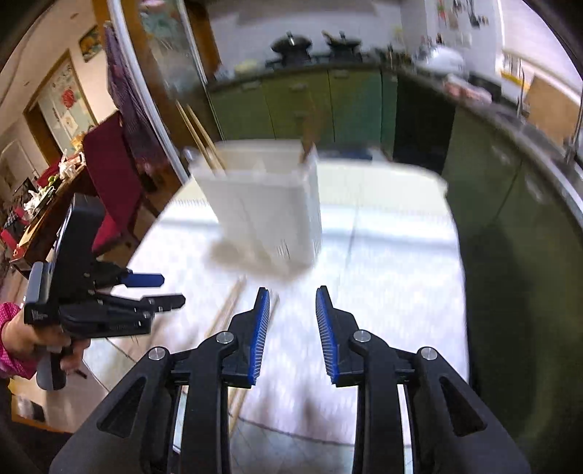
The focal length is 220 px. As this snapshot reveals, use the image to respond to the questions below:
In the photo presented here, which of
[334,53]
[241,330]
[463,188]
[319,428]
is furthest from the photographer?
[334,53]

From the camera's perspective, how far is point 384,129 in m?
1.513

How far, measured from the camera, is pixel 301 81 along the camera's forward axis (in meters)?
1.303

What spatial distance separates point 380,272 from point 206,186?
25.0 centimetres

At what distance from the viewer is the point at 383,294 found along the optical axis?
0.873ft

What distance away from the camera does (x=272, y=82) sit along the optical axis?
4.278ft

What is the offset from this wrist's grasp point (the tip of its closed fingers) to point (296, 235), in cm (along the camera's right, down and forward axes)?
(0.7, -4.3, 13.1)

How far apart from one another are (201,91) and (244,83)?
0.324m

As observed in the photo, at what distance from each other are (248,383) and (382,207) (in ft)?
1.181

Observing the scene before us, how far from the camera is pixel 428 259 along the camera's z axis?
0.282m

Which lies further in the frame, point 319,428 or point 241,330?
point 319,428

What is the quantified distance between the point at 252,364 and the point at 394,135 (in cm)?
169.9

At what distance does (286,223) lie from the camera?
24.9 centimetres

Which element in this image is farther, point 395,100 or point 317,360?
point 395,100

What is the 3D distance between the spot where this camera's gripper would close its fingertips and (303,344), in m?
0.146

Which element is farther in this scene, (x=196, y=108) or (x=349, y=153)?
(x=349, y=153)

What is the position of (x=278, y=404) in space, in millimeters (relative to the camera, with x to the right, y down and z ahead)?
(-12, 183, 203)

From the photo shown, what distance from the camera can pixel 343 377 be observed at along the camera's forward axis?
64 millimetres

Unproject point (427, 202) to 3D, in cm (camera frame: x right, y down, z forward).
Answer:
(25.4, -7.1, 35.1)

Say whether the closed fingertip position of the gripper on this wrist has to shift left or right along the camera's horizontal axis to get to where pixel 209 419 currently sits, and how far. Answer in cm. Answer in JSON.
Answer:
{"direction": "left", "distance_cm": 2.2}

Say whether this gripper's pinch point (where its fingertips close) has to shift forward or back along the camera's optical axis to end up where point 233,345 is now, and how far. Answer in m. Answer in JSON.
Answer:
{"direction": "back", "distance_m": 0.055}

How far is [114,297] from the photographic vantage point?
149mm

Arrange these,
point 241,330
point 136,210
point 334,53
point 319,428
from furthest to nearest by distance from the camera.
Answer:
1. point 334,53
2. point 136,210
3. point 319,428
4. point 241,330

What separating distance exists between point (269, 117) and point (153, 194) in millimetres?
1447

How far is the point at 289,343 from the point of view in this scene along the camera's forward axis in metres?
0.250

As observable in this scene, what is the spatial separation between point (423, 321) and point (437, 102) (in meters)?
1.011

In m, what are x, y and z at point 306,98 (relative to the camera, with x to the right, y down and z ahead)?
(0.131, -1.044, 1.411)
